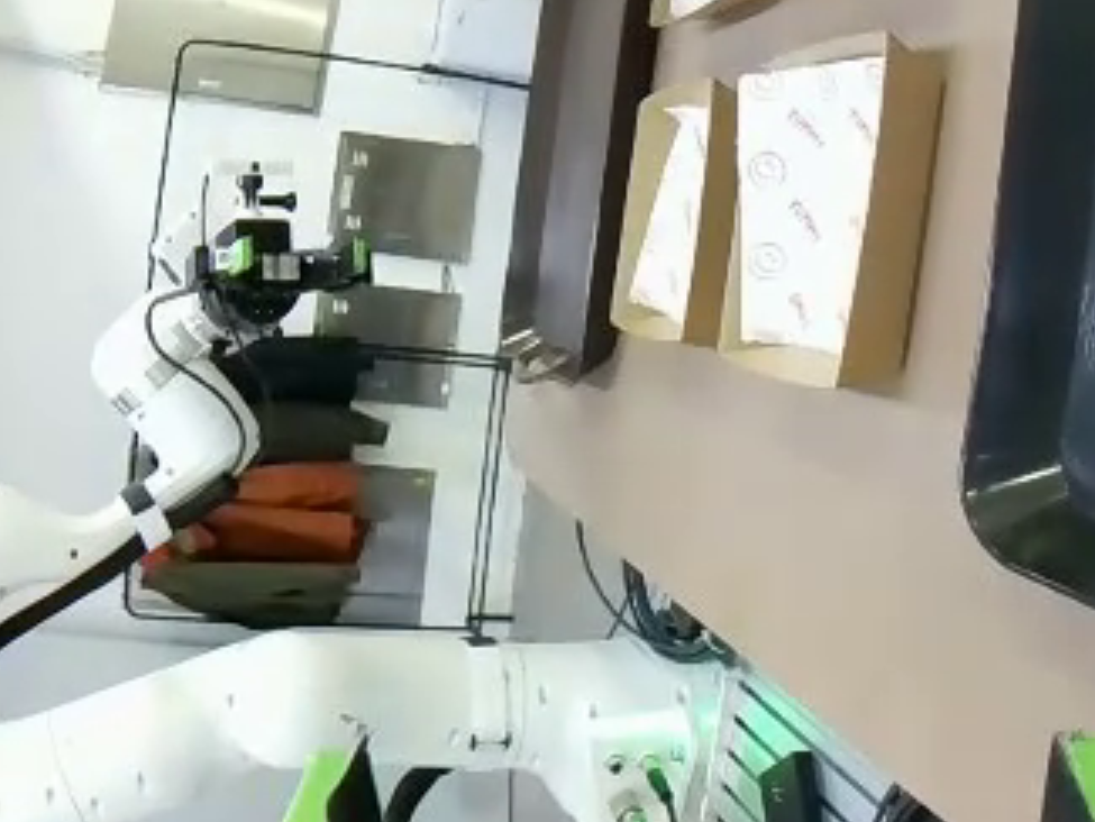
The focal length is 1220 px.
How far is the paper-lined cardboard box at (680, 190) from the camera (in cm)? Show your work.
Physical span ≈ 15.1 cm
Opposite edges: (663, 337), (693, 87)
Span in pixels = √((693 − 663)² + (337 − 87)²) = 252 px
Depth = focal length × physical span ÷ span in pixels = 1220 × 15.1 ÷ 252 = 73.1 cm
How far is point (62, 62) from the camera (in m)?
3.54
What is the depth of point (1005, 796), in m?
0.40
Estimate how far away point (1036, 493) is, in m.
0.38
